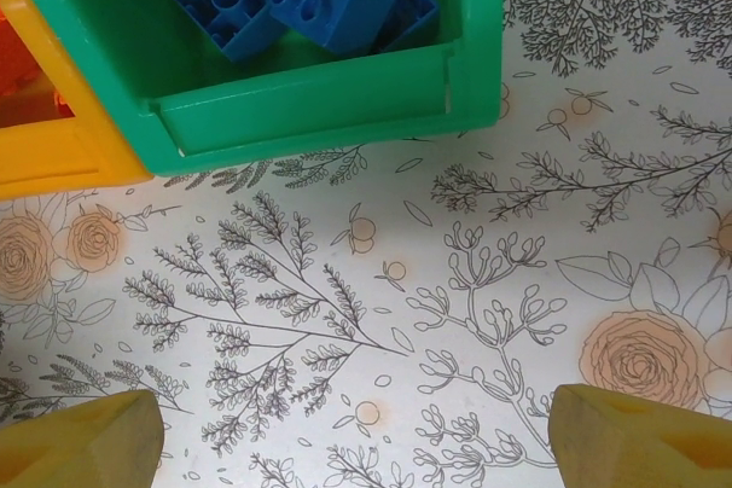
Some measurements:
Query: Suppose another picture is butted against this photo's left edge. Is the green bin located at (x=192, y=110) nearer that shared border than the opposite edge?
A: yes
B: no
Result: A
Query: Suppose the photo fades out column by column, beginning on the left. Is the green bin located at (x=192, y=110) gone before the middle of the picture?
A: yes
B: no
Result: A
